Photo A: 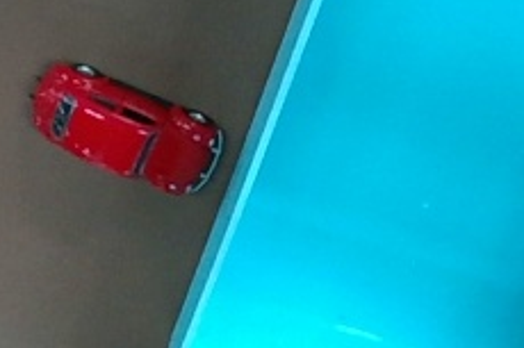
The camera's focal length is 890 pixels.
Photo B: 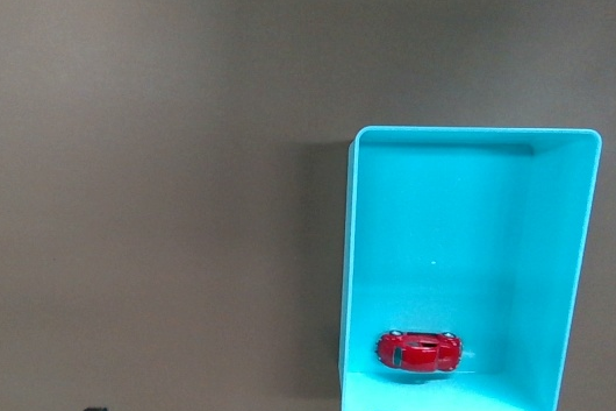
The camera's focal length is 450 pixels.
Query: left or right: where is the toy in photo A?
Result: left
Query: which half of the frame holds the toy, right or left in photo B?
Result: right
